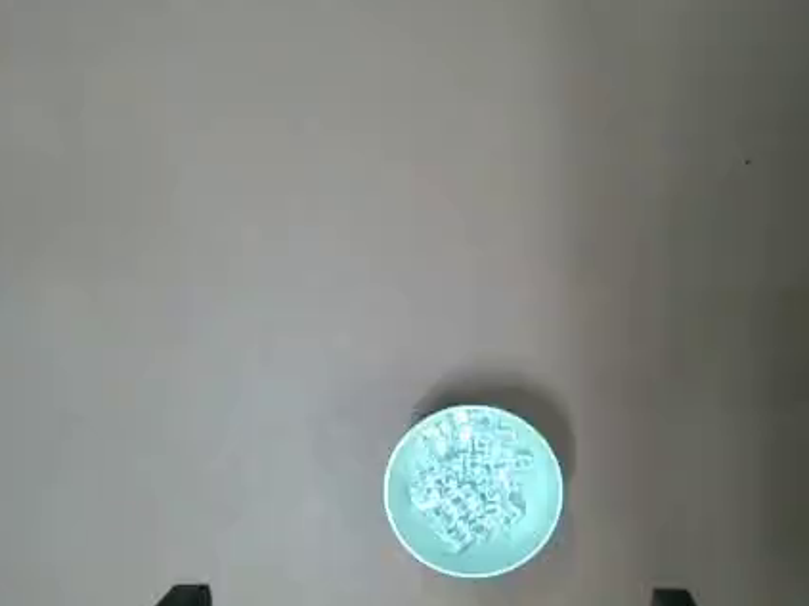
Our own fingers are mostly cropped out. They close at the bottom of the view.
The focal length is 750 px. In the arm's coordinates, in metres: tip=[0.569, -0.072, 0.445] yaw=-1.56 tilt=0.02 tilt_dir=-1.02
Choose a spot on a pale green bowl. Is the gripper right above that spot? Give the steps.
Pale green bowl: at (503, 553)
Spot straight below the gripper: (463, 358)
Error right in the image ≈ 0.032 m
Error up in the image ≈ -0.151 m
Image right, in the arm's axes = (cos(yaw), sin(yaw)) = (cos(-1.56), sin(-1.56)) = (0.011, -1.000)
Image up, in the arm's axes = (-sin(yaw), cos(yaw)) = (1.000, 0.011)
Move = error right * image right + error up * image up = 0.032 * (0.011, -1.000) + (-0.151) * (1.000, 0.011) = (-0.151, -0.034) m
Goal = tip + move = (0.569, -0.072) + (-0.151, -0.034) = (0.418, -0.106) m
Length of the move = sqrt((-0.151)^2 + (-0.034)^2) = 0.155 m
Lined up (within 0.02 m)? 0.155 >= 0.02, so no
